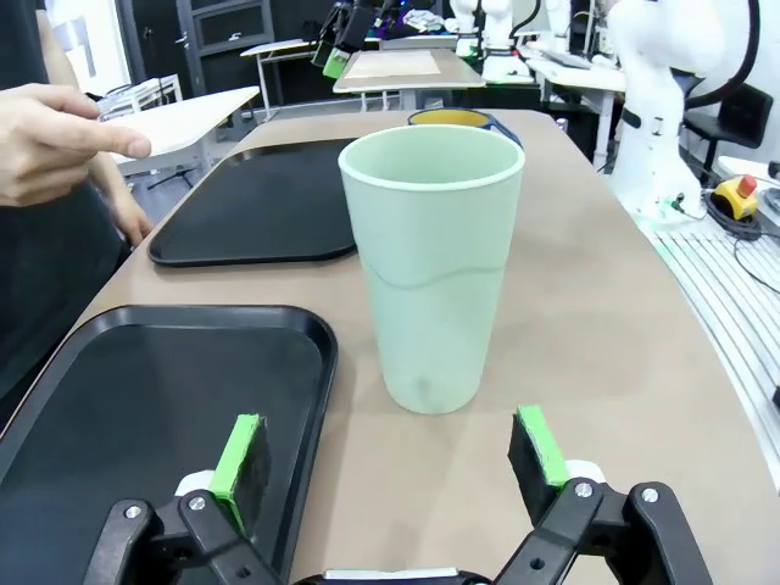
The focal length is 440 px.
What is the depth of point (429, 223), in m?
0.177
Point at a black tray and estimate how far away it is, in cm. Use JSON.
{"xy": [152, 383], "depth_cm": 29.8}
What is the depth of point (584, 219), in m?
0.451
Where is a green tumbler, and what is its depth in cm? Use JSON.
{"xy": [432, 189], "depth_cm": 16.6}
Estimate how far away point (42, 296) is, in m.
0.384
